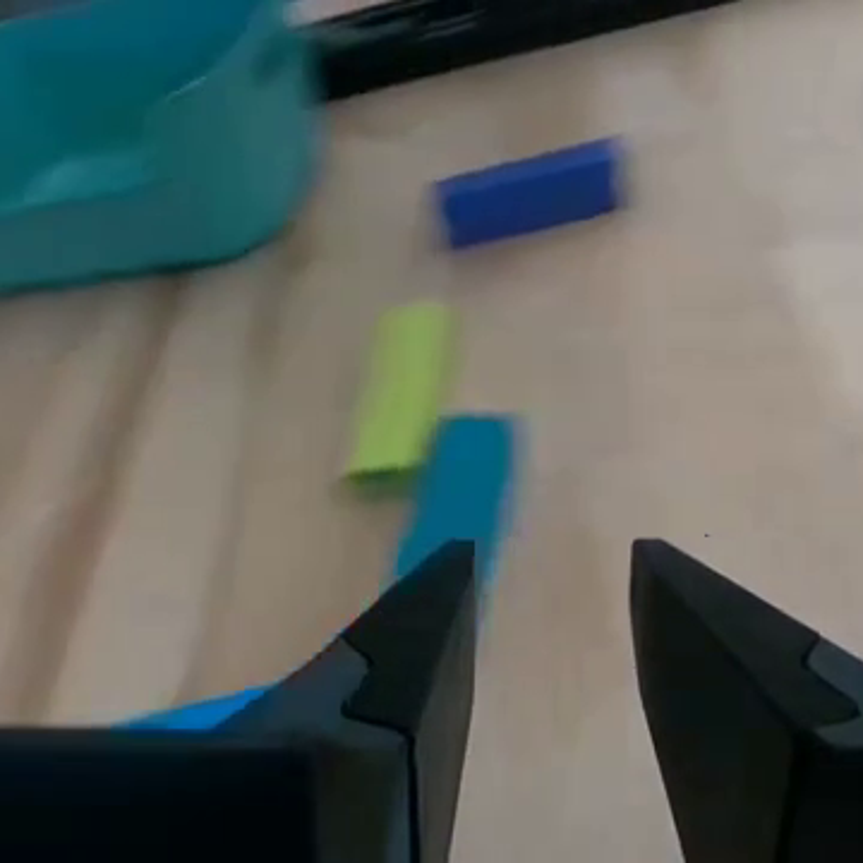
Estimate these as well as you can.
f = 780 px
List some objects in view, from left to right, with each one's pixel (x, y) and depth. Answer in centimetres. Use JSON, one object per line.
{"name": "lime green block", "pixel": [399, 406], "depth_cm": 24.7}
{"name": "bright blue object", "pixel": [463, 487], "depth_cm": 21.9}
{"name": "bright blue object", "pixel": [574, 183], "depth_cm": 30.2}

